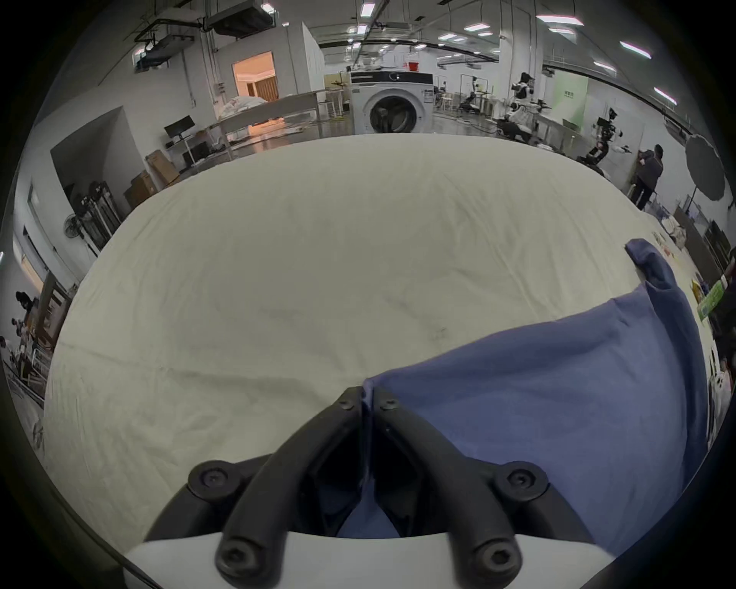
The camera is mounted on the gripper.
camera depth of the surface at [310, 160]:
38.1 cm
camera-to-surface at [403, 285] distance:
17.8 cm
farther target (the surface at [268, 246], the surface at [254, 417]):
The surface at [268, 246]
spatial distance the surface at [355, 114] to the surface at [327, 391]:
168.7 cm
